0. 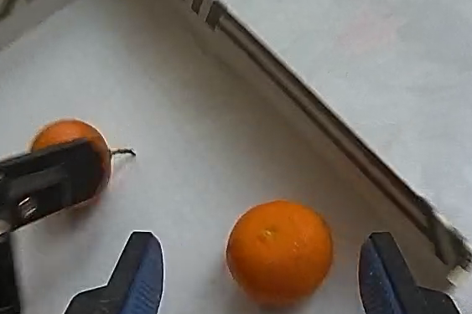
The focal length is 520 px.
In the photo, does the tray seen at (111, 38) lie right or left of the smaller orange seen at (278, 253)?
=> left
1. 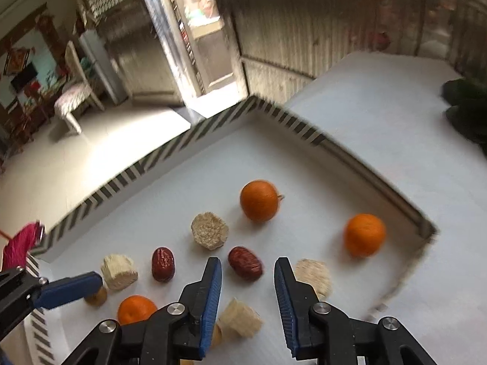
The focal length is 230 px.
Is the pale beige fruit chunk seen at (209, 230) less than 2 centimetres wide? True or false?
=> false
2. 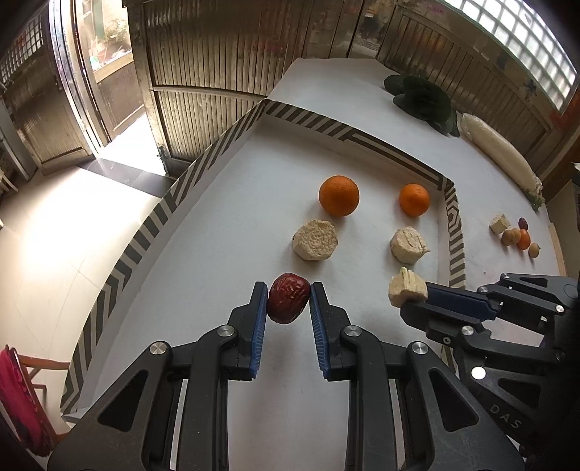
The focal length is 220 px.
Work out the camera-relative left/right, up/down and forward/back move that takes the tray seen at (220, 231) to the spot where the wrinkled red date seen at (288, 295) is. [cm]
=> right by 5.0 centimetres, down by 3.4 centimetres, back by 5.0 centimetres
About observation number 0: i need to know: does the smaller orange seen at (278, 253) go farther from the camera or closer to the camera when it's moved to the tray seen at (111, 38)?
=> farther
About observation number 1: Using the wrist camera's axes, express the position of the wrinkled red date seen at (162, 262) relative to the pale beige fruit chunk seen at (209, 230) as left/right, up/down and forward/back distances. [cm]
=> left by 3.6 centimetres, down by 2.4 centimetres, back by 0.6 centimetres
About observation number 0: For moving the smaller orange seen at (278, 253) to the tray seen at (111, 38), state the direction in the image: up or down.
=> up
